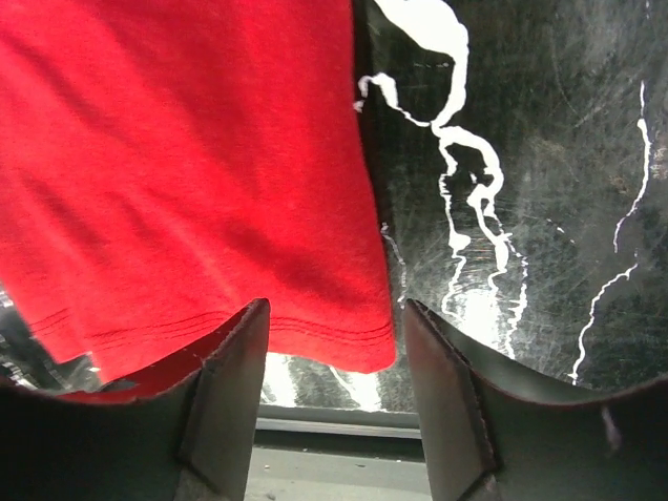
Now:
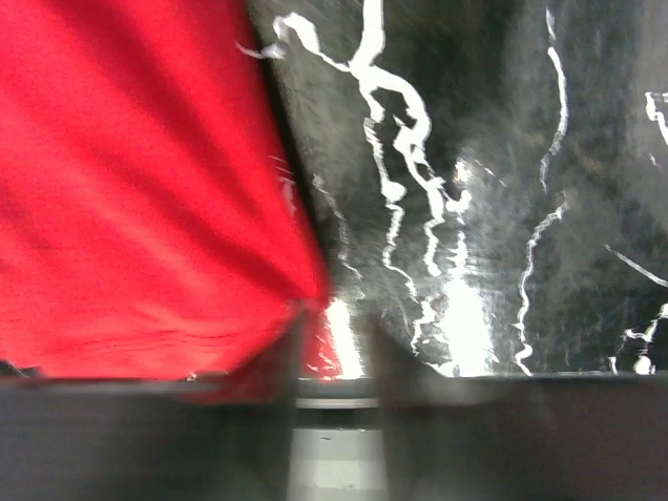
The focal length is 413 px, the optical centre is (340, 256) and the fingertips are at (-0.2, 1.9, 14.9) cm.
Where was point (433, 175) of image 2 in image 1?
[502, 230]
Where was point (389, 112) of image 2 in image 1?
[465, 169]
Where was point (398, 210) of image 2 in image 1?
[461, 260]
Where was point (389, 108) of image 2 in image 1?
[465, 165]
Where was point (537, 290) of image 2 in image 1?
[595, 343]
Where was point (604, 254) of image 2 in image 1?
out of view
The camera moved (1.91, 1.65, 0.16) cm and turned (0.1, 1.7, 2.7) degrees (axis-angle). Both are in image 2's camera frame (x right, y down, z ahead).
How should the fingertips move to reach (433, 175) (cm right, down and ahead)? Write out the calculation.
Match in image 1: (502, 230)
Lens distortion: small
Without the rotation = (502, 230) rotated by (-0.1, -1.7, -2.7) degrees = (487, 224)
Parallax in x = 487 − 433 = 54 px
Pixels from centre = 487 − 340 = 147 px
Depth = (focal length × move right − pixels from centre × move ahead) ÷ parallax = (413 × 1.91 − 147 × 0.16) ÷ 54 = (788.83 − 23.52) ÷ 54 = 765.31 ÷ 54 = 14.2 cm
Right of the camera = (x − centre x) × depth ÷ focal length = (433 − 340) × 14.2 ÷ 413 = 3.2 cm
Down from the camera = (y − centre y) × depth ÷ focal length = (175 − 256) × 14.2 ÷ 413 = -2.8 cm
From the fingertips = (right, down, depth) − fingertips = (3.2, -2.8, 14.2) − (-0.2, 1.9, 14.9) = (3.4, -4.7, -0.7) cm
Is that point where the fingertips would close? no
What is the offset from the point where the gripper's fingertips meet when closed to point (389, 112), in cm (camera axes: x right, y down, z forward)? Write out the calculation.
Match in image 1: (465, 169)
Lens distortion: small
Without the rotation = (465, 169) rotated by (-0.1, -1.7, -2.7) degrees = (448, 165)
Parallax in x = 448 − 389 = 59 px
Pixels from centre = 448 − 340 = 108 px
Depth = (focal length × move right − pixels from centre × move ahead) ÷ parallax = (413 × 1.91 − 108 × 0.16) ÷ 59 = (788.83 − 17.28) ÷ 59 = 771.55 ÷ 59 = 13.1 cm
Right of the camera = (x − centre x) × depth ÷ focal length = (389 − 340) × 13.1 ÷ 413 = 1.6 cm
Down from the camera = (y − centre y) × depth ÷ focal length = (112 − 256) × 13.1 ÷ 413 = -4.6 cm
From the fingertips = (right, down, depth) − fingertips = (1.6, -4.6, 13.1) − (-0.2, 1.9, 14.9) = (1.8, -6.5, -1.8) cm
Is that point where the fingertips would close? no
